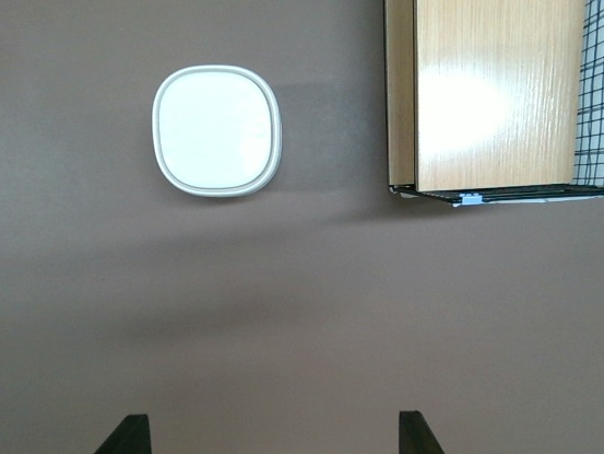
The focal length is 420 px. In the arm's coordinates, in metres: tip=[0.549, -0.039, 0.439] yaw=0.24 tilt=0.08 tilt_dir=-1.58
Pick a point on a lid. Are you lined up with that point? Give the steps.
Lid: pixel (216, 119)
Where the gripper would land: (305, 235)
Gap right in the image ≈ -0.085 m
Gap up in the image ≈ 0.141 m
Image right, in the arm's axes = (cos(yaw), sin(yaw)) = (cos(0.24), sin(0.24)) = (0.971, 0.238)
Image up, in the arm's axes = (-sin(yaw), cos(yaw)) = (-0.238, 0.971)
Move = gap right × image right + gap up × image up = -0.085 × (0.971, 0.238) + 0.141 × (-0.238, 0.971) = (-0.116, 0.117) m
New position = tip + move = (0.549, -0.039) + (-0.116, 0.117) = (0.433, 0.078) m
Distance to move = √((-0.116)² + 0.117²) = 0.165 m
Lined up (within 0.02 m)? 0.165 ≥ 0.02, so no
